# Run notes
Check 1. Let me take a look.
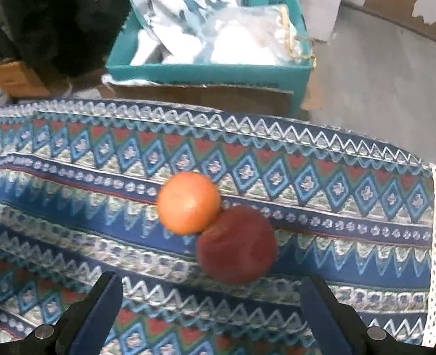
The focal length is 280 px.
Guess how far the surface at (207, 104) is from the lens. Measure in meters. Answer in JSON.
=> {"result_m": 0.48}
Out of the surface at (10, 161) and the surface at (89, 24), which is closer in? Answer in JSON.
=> {"result": "surface at (10, 161)"}
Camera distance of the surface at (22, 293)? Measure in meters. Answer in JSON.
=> {"result_m": 0.25}
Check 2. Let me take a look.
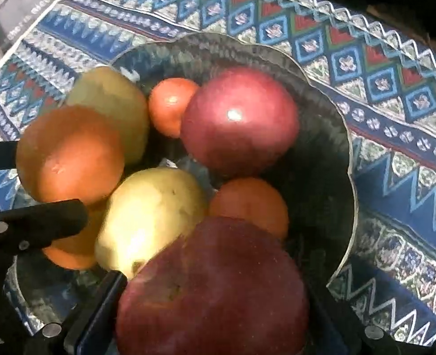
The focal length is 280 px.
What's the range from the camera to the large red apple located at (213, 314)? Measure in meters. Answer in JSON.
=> {"result_m": 0.07}
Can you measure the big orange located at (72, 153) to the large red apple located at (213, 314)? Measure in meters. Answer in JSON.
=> {"result_m": 0.10}
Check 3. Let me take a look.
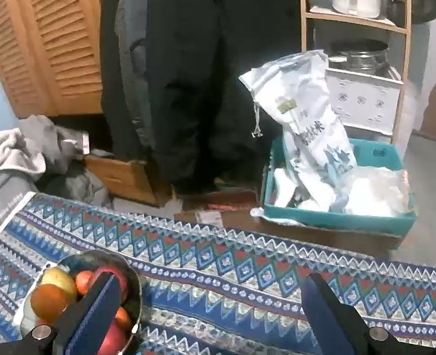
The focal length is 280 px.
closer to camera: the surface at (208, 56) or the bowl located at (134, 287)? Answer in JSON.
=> {"result": "bowl located at (134, 287)"}
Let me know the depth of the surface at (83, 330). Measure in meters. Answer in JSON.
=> {"result_m": 0.07}
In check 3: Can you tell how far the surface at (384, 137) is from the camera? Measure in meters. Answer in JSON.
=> {"result_m": 0.68}
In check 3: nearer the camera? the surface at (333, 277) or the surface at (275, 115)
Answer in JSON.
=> {"result": "surface at (333, 277)"}
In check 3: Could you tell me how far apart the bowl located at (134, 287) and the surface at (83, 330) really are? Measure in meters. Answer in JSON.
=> {"result_m": 0.35}
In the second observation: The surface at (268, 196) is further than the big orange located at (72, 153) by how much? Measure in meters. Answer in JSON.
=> {"result_m": 0.02}
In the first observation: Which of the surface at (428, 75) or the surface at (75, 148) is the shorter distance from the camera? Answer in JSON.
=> {"result": "surface at (75, 148)"}
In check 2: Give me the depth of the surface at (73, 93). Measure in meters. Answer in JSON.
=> {"result_m": 0.18}
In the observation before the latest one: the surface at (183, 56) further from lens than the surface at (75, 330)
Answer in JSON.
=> {"result": true}
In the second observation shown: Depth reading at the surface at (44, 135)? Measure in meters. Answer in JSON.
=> {"result_m": 0.12}
